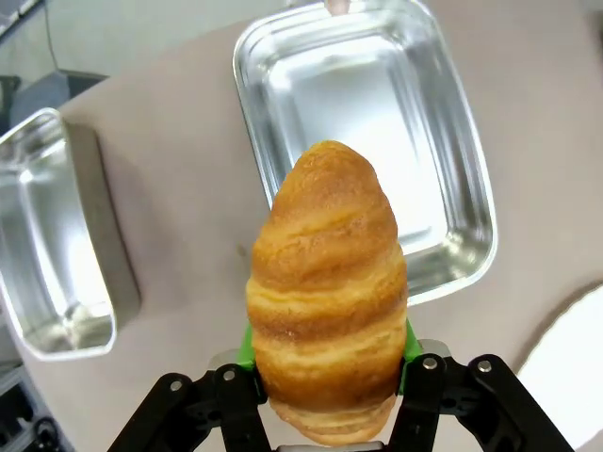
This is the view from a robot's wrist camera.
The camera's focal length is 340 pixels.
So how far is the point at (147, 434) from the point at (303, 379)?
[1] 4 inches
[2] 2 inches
2
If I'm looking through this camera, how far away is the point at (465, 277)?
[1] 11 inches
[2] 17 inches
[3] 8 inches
3
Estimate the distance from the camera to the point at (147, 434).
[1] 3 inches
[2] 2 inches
1
